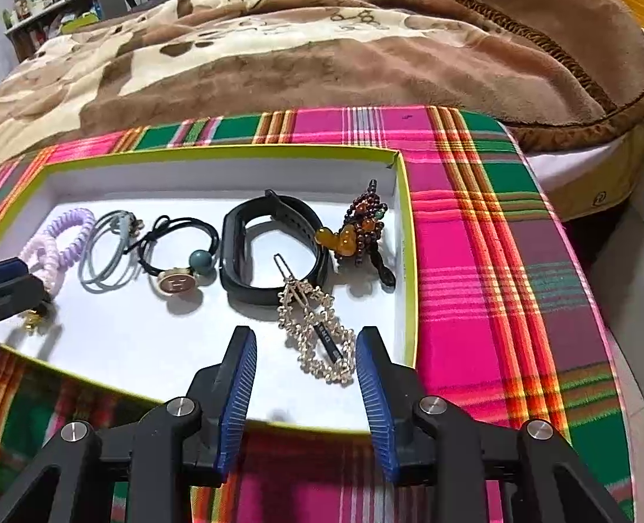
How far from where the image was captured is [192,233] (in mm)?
207

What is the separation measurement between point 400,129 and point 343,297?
16.2cm

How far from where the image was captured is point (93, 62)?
2.097 feet

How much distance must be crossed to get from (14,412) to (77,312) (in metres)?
0.076

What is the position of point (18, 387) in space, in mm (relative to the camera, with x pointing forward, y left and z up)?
(145, 173, -76)

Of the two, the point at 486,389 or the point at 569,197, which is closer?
the point at 486,389

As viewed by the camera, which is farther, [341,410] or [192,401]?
[341,410]

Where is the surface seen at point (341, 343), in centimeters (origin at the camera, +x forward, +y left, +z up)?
(15.6, -0.9, -3.6)

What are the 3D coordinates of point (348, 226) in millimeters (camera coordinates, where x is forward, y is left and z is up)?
(172, -13, 17)

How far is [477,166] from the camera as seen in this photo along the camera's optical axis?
0.238 m

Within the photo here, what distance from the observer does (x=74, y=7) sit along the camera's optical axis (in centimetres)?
144.1

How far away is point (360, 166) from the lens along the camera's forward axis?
8.10 inches

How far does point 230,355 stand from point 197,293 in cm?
8.8

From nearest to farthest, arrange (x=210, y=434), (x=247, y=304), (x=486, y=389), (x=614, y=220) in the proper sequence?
(x=210, y=434), (x=486, y=389), (x=247, y=304), (x=614, y=220)

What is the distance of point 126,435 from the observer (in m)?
0.070

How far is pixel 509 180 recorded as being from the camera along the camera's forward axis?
8.91 inches

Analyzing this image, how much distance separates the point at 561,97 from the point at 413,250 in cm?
50.0

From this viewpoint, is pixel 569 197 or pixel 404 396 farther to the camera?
pixel 569 197

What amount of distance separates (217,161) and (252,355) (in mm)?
146

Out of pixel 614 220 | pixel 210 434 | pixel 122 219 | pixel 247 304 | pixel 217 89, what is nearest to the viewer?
pixel 210 434

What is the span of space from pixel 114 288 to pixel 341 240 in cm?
13.2

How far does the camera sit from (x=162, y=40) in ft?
2.243

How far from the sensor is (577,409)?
0.127 m
